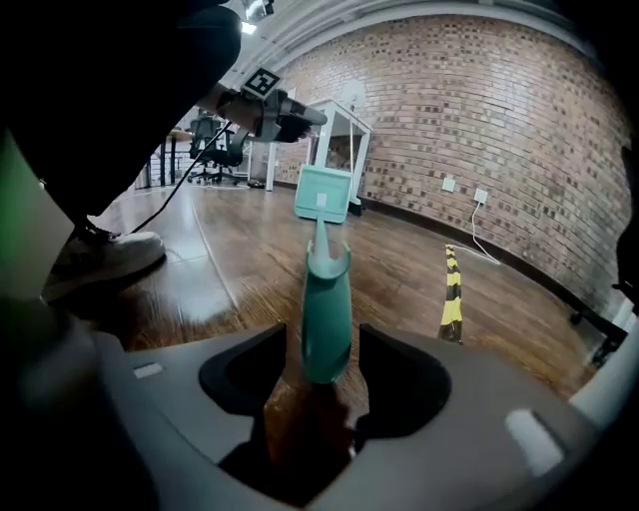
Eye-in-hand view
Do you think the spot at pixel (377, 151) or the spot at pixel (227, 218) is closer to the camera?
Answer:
The spot at pixel (227, 218) is closest.
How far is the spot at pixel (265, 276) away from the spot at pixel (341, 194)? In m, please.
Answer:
About 0.53 metres.
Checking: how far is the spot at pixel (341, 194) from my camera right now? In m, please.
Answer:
Approximately 0.63 metres.
